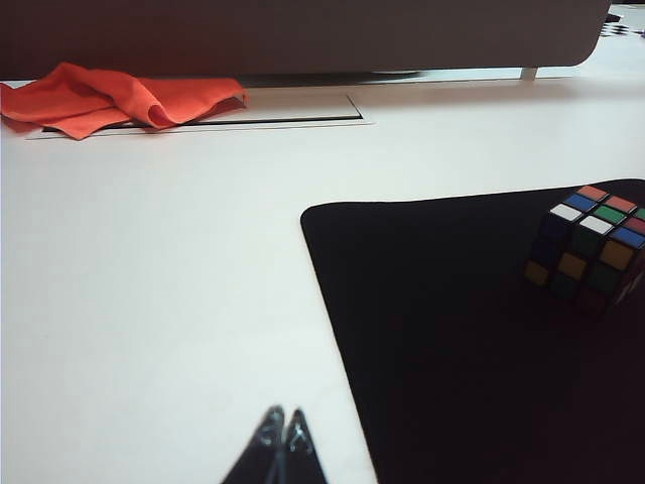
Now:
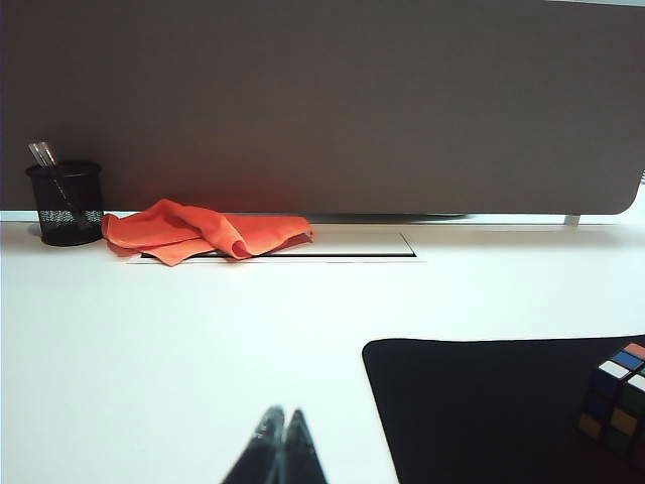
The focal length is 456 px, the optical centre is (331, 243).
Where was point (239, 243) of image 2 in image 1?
[156, 108]
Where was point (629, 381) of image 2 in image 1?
[581, 223]
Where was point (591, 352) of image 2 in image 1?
[541, 203]
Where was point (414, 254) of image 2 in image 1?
[361, 116]
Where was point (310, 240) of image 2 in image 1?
[243, 105]
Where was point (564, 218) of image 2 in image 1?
[521, 71]
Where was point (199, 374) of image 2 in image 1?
[114, 253]
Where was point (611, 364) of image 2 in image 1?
[563, 207]
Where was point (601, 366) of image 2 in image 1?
[552, 210]
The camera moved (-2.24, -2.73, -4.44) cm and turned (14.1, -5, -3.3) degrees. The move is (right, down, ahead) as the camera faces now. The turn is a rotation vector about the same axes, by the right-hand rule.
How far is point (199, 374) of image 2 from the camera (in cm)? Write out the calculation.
In image 1: (114, 253)
Lens distortion: small
Corrected for the turn = (114, 253) rotated by (-14.1, 5, 3.3) degrees = (152, 354)
Disparity in x = 152 − 199 = -47 px
Pixels from centre = 152 − 331 = -179 px
Depth = (focal length × move right − pixels from centre × move ahead) / disparity = (456 × (-2.24) − (-179) × (-4.44)) / (-47) = (-1021.44 − 794.76) / (-47) = -1816.2 / (-47) = 38.6 cm
